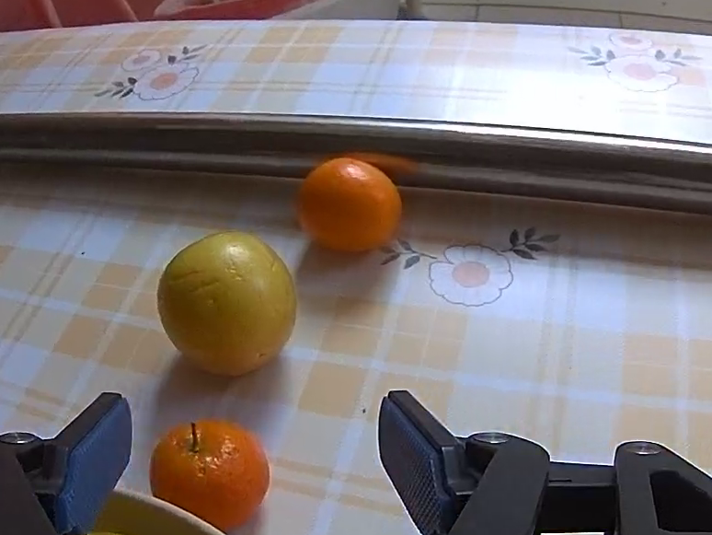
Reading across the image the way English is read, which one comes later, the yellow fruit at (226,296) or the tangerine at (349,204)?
The tangerine.
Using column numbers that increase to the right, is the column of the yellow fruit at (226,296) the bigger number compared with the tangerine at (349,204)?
No.
